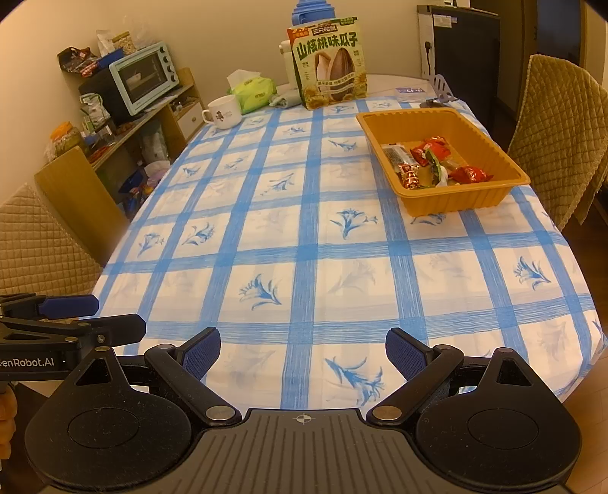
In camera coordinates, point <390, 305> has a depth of 12.1in.
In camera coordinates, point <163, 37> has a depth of 41.3in.
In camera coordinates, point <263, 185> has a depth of 19.8in.
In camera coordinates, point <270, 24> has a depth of 40.7in.
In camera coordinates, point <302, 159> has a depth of 21.1in.
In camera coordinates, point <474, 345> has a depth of 10.0in.
